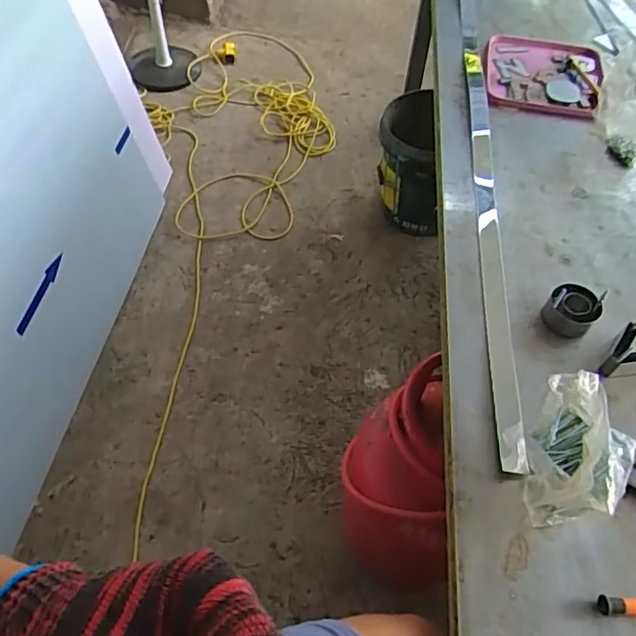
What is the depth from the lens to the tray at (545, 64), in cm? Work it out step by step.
Opposite edges: (482, 64), (602, 82)
True span across the line of sight: about 19.5 cm
Span in pixels = sqrt((602 - 482)^2 + (82 - 64)^2) = 121 px
Focal length: about 570 px
Depth = focal length * true span / span in pixels = 570 * 19.5 / 121 = 91.9 cm
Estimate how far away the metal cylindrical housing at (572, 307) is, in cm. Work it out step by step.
Opposite edges: (540, 311), (603, 311)
True span across the line of sight: about 6.8 cm
Span in pixels = 603 - 540 = 63 px
Depth = focal length * true span / span in pixels = 570 * 6.8 / 63 = 61.5 cm
